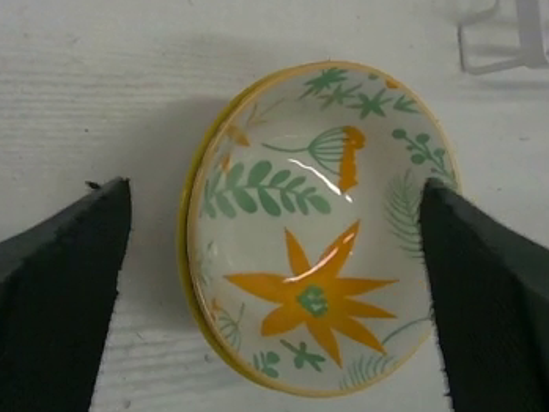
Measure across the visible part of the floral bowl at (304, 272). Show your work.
True size ≈ 11.5 cm
Opposite edges: (283, 390), (343, 64)
Size in pixels = √((343 − 283)² + (390 − 64)²) = 331 px
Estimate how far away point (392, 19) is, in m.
0.338
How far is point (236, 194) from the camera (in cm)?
24.7
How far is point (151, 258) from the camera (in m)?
0.248
